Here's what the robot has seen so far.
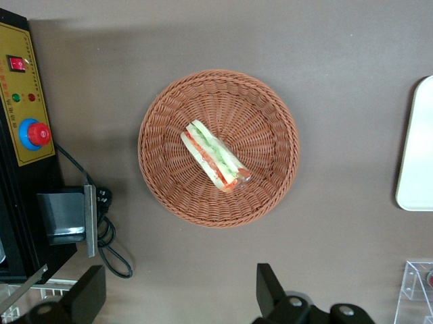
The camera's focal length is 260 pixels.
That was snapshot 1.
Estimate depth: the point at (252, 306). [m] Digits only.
0.627

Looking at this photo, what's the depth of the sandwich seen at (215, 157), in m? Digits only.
0.434

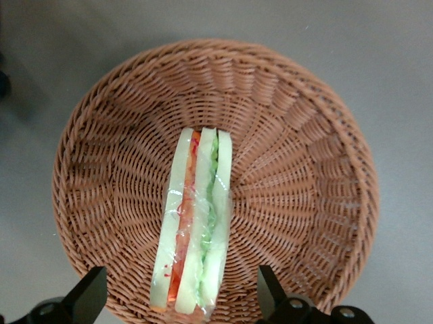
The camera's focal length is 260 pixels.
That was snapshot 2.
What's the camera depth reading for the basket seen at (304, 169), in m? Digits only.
0.257

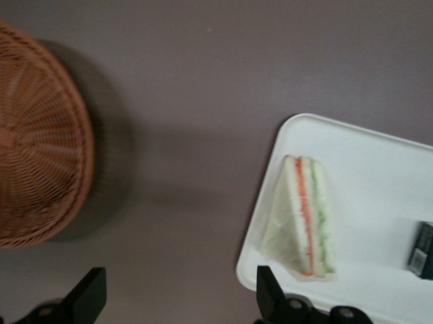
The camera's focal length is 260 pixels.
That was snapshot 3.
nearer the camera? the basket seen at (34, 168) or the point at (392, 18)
point at (392, 18)

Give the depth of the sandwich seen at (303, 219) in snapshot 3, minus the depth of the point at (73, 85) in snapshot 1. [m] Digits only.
-0.199

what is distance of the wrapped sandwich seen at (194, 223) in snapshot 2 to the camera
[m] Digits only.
0.195

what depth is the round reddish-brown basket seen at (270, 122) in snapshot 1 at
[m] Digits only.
0.489

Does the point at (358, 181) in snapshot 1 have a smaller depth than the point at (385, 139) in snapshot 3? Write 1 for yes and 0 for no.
0

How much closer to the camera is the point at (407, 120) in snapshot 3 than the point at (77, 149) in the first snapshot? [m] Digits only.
0.216

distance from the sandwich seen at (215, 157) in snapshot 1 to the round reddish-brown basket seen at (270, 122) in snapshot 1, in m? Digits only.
0.135

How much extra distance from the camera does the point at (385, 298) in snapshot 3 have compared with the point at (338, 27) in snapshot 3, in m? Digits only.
0.061

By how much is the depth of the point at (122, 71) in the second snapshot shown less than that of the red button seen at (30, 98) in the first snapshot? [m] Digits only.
0.257

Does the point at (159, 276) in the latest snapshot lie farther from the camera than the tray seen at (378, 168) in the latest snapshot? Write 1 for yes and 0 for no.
1

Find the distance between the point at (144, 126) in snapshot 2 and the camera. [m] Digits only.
0.268

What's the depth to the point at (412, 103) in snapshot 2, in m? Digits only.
0.248

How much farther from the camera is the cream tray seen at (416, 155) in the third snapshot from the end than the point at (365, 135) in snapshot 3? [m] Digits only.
0.165

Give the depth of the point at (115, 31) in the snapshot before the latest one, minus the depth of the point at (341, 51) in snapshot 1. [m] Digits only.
-0.203

